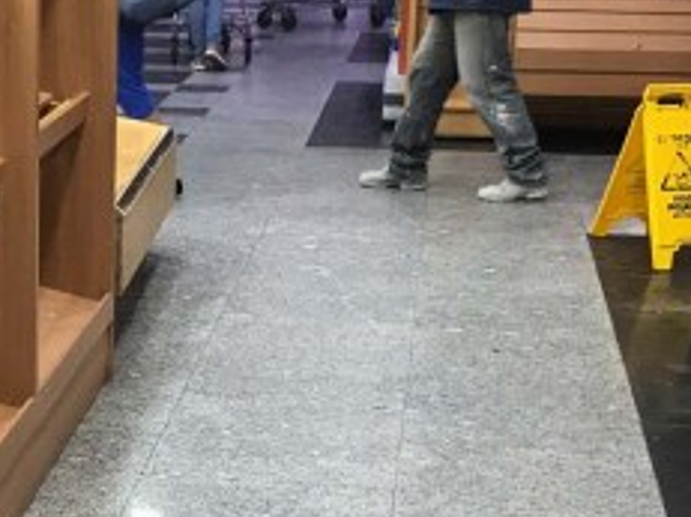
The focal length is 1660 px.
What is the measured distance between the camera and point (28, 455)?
3.54 meters

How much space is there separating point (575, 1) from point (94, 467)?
4709 millimetres

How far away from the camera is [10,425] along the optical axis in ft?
10.9

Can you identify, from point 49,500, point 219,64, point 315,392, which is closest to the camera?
point 49,500

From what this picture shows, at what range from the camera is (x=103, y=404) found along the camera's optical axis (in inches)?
167

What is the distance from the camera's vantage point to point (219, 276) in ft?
18.1

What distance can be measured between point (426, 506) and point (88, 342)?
95 centimetres

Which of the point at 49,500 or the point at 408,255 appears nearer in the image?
the point at 49,500

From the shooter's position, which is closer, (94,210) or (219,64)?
(94,210)

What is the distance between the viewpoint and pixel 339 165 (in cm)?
739

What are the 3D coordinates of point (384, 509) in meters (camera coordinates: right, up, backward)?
(0.09, -0.55, -3.67)

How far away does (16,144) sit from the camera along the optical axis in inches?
133

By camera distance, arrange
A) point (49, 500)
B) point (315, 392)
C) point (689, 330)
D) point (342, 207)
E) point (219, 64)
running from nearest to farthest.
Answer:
1. point (49, 500)
2. point (315, 392)
3. point (689, 330)
4. point (342, 207)
5. point (219, 64)

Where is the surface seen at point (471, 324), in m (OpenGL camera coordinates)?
(0.37, -0.20, -5.12)

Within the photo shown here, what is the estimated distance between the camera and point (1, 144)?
11.1ft

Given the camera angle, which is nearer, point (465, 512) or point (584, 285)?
point (465, 512)

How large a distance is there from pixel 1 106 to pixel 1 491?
79 cm

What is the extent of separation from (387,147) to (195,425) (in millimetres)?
3883

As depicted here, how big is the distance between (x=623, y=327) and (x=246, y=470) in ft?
5.73

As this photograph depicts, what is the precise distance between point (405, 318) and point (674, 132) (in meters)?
1.38

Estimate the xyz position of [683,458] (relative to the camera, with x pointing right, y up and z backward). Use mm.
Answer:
(802, -483, -4100)

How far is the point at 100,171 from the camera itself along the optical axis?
4.20 meters

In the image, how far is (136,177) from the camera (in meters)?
4.93
